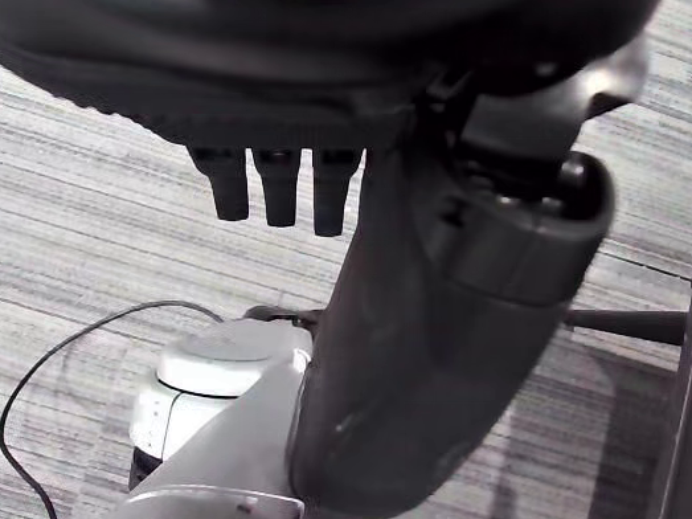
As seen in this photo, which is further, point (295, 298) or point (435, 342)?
point (295, 298)

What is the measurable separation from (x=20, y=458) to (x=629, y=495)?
0.863 m

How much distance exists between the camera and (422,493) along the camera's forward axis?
3.67 inches

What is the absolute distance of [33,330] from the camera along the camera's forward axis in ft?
1.738

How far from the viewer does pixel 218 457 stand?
0.123 meters

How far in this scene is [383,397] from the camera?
0.075 m

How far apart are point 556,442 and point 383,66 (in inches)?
27.66

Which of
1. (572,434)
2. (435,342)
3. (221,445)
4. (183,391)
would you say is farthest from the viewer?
(572,434)

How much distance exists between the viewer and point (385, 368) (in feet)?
0.235

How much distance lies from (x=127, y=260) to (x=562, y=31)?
61.5cm

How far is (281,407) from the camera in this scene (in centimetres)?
17.4

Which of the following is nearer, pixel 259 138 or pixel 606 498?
pixel 259 138

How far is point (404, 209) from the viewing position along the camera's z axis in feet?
0.201

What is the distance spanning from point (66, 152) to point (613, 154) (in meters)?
0.835

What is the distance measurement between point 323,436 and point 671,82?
85.6 centimetres

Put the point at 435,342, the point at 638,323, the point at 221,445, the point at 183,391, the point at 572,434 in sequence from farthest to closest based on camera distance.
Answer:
1. the point at 572,434
2. the point at 638,323
3. the point at 183,391
4. the point at 221,445
5. the point at 435,342

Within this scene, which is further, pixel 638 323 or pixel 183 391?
pixel 638 323

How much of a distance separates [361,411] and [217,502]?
0.052 m

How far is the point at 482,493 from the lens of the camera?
591 mm

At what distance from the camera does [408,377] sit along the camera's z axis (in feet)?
0.228

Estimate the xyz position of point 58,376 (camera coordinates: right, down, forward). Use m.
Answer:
(-0.389, 0.159, 0.521)

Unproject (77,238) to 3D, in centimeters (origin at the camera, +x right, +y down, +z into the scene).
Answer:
(-38.6, -2.9, 55.3)

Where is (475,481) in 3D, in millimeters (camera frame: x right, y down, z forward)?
(186, 318, 591)
